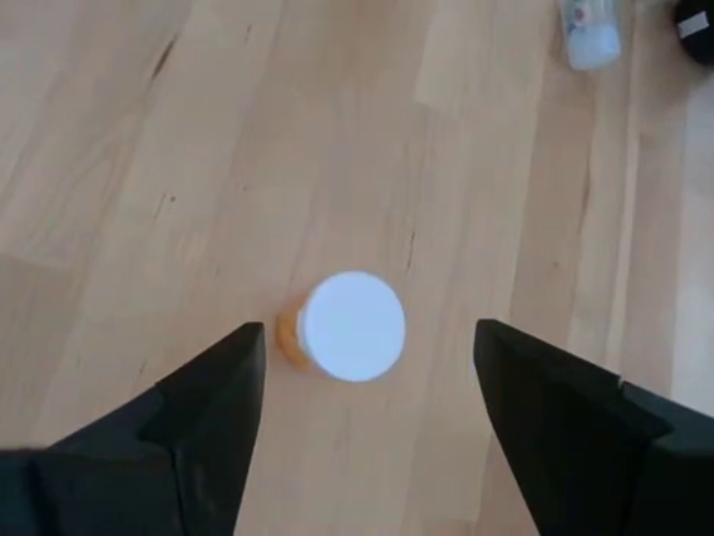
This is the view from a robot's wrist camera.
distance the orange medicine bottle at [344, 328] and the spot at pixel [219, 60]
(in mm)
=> Estimated: 172 millimetres.
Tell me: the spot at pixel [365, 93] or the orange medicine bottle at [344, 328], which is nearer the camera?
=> Should be the orange medicine bottle at [344, 328].
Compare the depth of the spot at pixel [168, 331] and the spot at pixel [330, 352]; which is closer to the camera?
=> Going with the spot at pixel [330, 352].
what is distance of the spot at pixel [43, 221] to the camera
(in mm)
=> About 219 millimetres.
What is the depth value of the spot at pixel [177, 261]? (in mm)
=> Roughly 239 millimetres from the viewpoint.
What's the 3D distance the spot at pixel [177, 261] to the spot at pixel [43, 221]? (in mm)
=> About 64 millimetres, straight-line.
